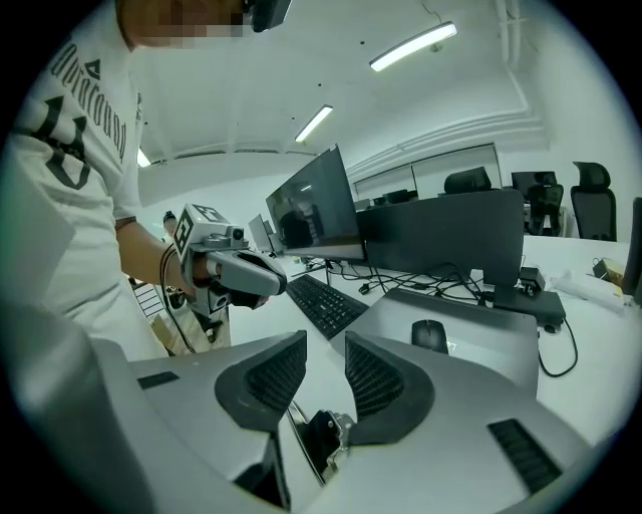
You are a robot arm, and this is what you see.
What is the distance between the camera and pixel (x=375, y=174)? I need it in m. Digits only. 3.62
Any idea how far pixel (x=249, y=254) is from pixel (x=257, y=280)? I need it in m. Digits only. 0.07
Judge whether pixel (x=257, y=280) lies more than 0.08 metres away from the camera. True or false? True
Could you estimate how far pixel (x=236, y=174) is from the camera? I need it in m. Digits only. 3.31
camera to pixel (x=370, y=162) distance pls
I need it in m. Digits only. 3.09
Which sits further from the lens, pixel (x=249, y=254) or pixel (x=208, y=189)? pixel (x=208, y=189)
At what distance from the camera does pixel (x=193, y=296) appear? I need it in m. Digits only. 0.20
